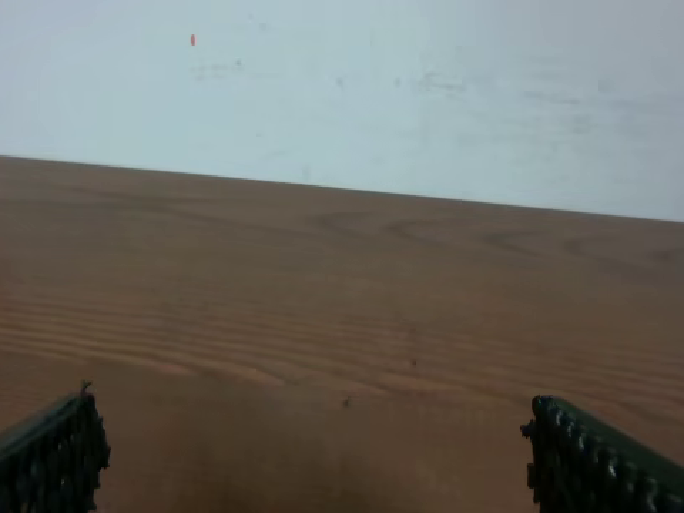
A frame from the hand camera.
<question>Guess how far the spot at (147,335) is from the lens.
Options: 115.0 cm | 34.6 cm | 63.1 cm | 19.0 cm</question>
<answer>34.6 cm</answer>
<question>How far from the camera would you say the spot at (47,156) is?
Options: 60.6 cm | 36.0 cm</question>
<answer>60.6 cm</answer>
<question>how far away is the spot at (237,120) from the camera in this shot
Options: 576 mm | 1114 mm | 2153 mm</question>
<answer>576 mm</answer>
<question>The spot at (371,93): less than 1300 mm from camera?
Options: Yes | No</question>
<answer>Yes</answer>
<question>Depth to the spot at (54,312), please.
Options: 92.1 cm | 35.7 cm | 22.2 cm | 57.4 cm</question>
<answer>35.7 cm</answer>
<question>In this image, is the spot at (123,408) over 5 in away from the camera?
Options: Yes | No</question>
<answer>Yes</answer>
